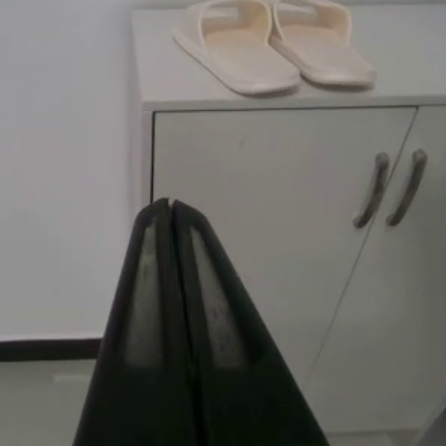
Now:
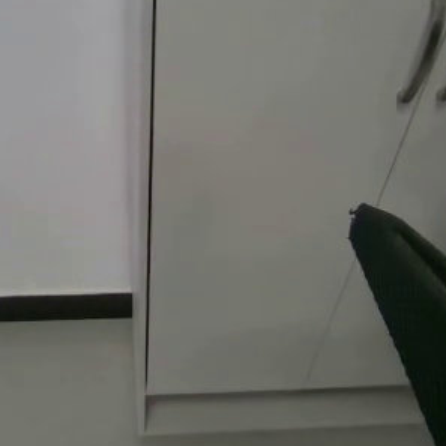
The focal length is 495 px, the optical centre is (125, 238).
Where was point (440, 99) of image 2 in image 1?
[389, 224]
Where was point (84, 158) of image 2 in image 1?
[90, 227]
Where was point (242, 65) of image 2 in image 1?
[224, 204]
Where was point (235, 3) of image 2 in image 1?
[217, 164]
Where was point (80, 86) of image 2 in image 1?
[87, 170]
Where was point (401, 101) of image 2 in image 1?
[357, 225]
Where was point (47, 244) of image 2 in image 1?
[56, 296]
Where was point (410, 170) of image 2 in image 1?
[366, 272]
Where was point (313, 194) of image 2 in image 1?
[285, 290]
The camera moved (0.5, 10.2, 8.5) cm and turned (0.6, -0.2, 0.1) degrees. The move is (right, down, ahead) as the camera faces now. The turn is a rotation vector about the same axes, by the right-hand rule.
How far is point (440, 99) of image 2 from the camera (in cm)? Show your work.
Same point in image 1: (389, 224)
Lens distortion: too large to triangulate
Depth by eye ≈ 38.8 cm
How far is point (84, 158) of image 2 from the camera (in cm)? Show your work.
Same point in image 1: (90, 227)
Lens distortion: small
With the camera's turn undone = (90, 227) rotated by (-0.6, 0.2, -0.1) degrees = (92, 232)
Parallax in y = 232 - 158 = 74 px
Pixels from centre = 232 - 238 = -6 px
Depth = (focal length · move down - pixels from centre · move ahead) / parallax = (495 · 10.2 - (-6) · 8.5) / 74 = (5049 - (-51)) / 74 = 5100 / 74 = 68.9 cm
